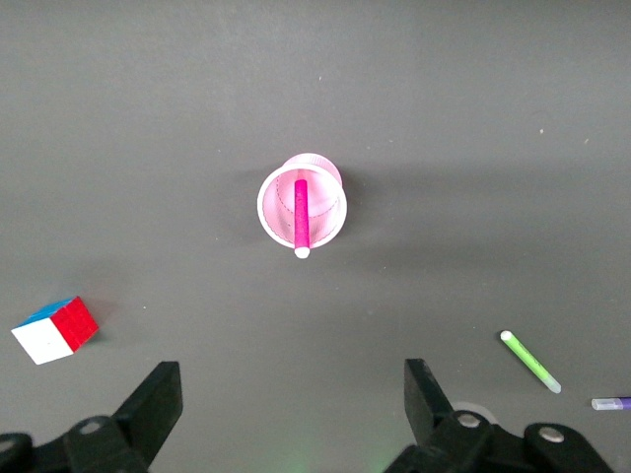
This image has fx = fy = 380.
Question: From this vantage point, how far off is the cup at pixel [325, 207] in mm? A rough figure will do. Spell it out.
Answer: Four hundred eighty millimetres

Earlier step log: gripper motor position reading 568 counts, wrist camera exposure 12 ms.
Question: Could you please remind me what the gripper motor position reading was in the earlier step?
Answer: The gripper motor position reading was 568 counts.

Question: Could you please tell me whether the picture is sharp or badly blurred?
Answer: Fairly sharp

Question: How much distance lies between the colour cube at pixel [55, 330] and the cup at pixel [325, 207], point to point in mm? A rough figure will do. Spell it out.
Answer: Three hundred ninety-one millimetres

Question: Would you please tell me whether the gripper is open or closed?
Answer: The gripper is open, with its two black fingers apart.

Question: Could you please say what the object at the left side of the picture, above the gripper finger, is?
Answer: It is a puzzle-style cube with white, red and blue faces showing.

